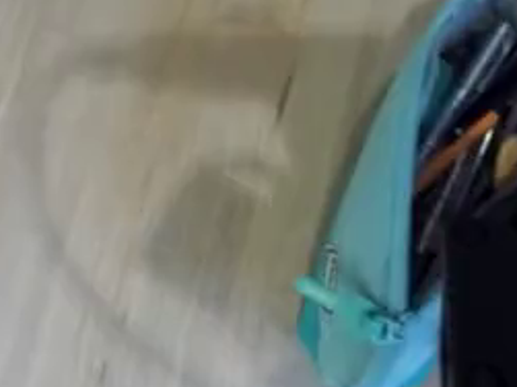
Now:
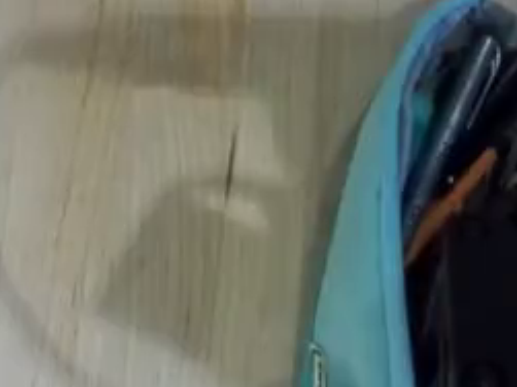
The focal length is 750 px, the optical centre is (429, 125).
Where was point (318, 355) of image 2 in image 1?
[333, 252]
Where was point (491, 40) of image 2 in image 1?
[507, 25]
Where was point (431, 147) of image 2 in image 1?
[446, 103]
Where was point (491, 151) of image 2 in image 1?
[494, 114]
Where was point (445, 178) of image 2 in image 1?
[455, 129]
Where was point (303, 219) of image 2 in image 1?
[337, 150]
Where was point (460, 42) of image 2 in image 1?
[481, 26]
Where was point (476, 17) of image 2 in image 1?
[498, 4]
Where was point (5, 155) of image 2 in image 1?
[114, 62]
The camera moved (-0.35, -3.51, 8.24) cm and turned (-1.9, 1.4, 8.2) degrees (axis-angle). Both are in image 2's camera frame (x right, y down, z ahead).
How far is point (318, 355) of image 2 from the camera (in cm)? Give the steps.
In image 1: (333, 252)
Lens distortion: small
Without the rotation = (333, 252) rotated by (1.9, -1.4, -8.2) degrees = (332, 241)
Shift in y = 241 - 355 = -114 px
Pixels from centre = 241 - 125 = 116 px
Depth = (focal length × move down - pixels from centre × move ahead) / shift = (750 × (-3.51) - 116 × 8.24) / (-114) = (-2632.5 - 955.84) / (-114) = -3588.34 / (-114) = 31.5 cm
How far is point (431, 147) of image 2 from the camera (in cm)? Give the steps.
In image 1: (446, 103)
Lens distortion: small
Without the rotation = (446, 103) rotated by (1.9, -1.4, -8.2) degrees = (423, 77)
Shift in y = 77 - 147 = -70 px
Pixels from centre = 77 - 125 = -48 px
Depth = (focal length × move down - pixels from centre × move ahead) / shift = (750 × (-3.51) - (-48) × 8.24) / (-70) = (-2632.5 - (-395.52)) / (-70) = -2236.98 / (-70) = 32.0 cm
